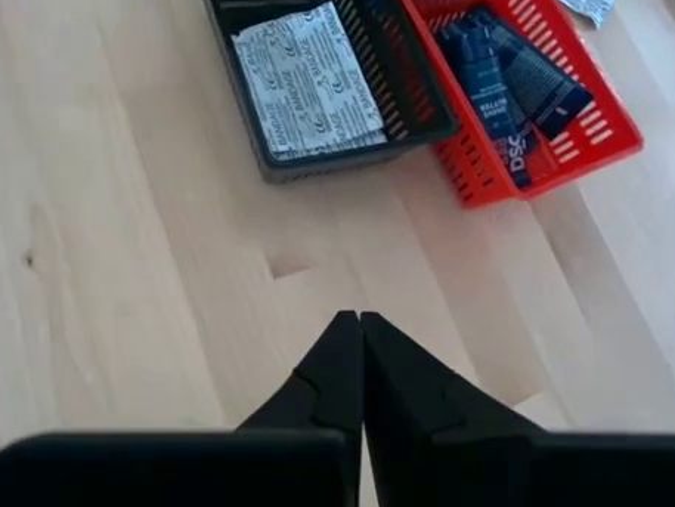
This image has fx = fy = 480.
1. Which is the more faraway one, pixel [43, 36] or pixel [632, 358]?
pixel [632, 358]
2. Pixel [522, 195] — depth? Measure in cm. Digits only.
25.6
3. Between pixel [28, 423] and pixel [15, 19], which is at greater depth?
pixel [15, 19]
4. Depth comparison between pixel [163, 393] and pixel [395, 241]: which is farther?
pixel [395, 241]
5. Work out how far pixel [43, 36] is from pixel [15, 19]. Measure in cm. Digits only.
1.7
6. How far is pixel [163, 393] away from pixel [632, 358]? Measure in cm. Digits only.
29.3
